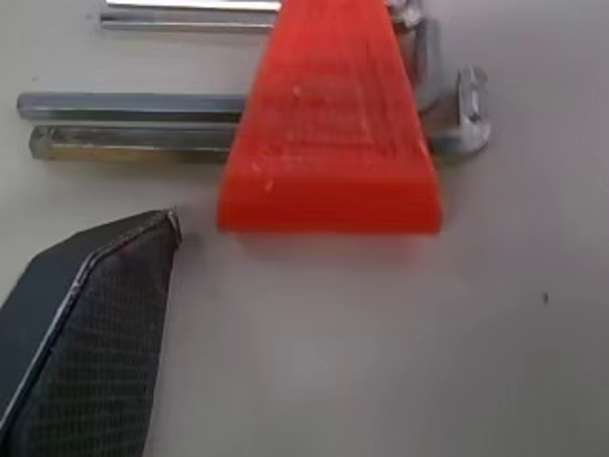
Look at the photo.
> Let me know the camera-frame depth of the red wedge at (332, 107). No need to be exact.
10 cm
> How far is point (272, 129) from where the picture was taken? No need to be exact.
10 cm
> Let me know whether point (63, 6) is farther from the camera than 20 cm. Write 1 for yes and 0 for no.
0
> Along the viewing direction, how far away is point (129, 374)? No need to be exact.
8 cm
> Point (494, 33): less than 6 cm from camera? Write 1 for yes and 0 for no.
0
